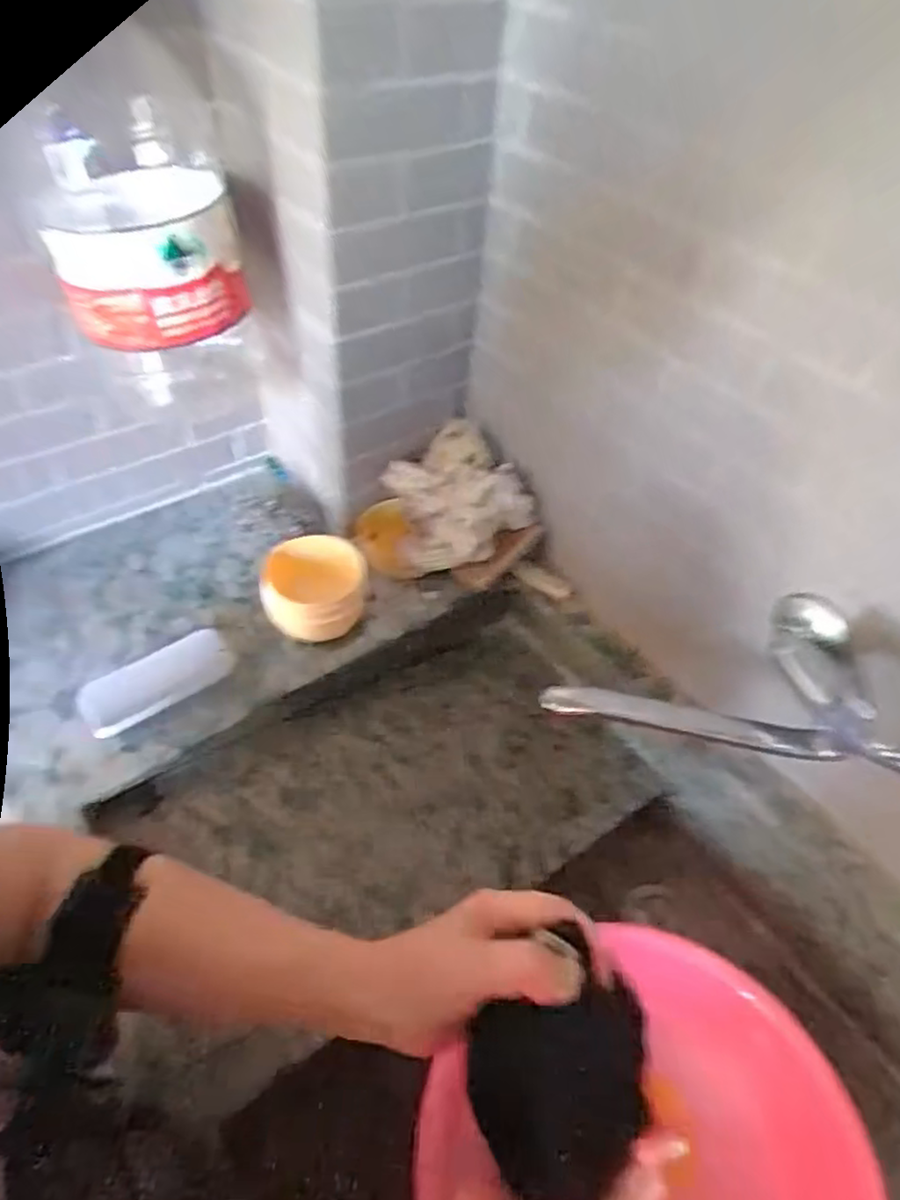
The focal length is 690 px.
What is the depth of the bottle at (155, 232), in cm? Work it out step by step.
Edge pixels: (139, 94), (218, 383)
Actual size ≈ 26.5 cm
Apparent size = √((218 − 139)² + (383 − 94)²) = 300 px
Distance = focal length × actual size ÷ apparent size = 690 × 26.5 ÷ 300 = 61.0 cm
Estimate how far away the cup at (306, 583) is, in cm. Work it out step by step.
Edge pixels: (259, 589), (367, 589)
Actual size ≈ 11.7 cm
Apparent size = 367 − 259 = 108 px
Distance = focal length × actual size ÷ apparent size = 690 × 11.7 ÷ 108 = 74.7 cm
